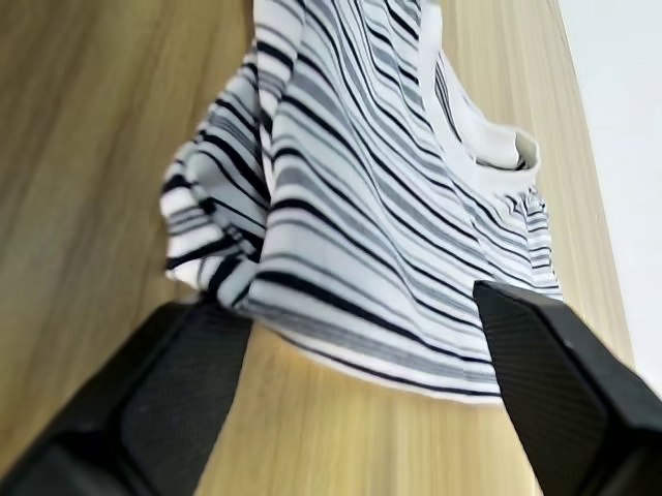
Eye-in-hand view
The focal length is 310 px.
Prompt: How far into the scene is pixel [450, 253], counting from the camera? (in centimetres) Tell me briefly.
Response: About 19.1 cm from the camera.

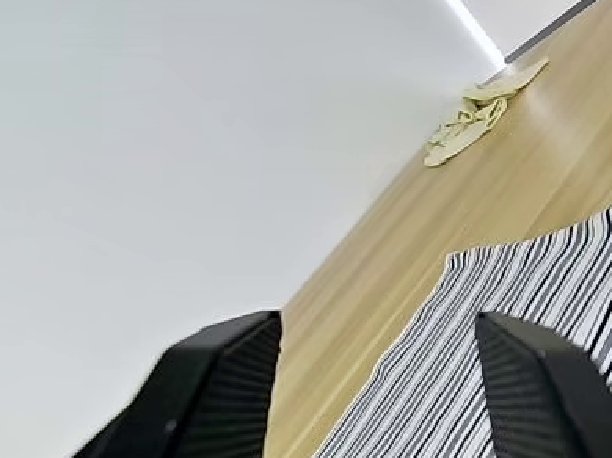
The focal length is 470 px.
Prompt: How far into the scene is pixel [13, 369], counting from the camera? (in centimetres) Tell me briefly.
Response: About 65.5 cm from the camera.

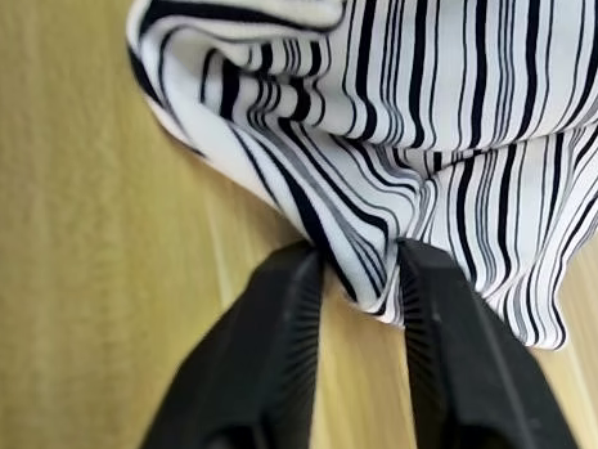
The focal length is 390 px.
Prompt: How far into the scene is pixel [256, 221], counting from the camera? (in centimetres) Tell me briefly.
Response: About 9.9 cm from the camera.

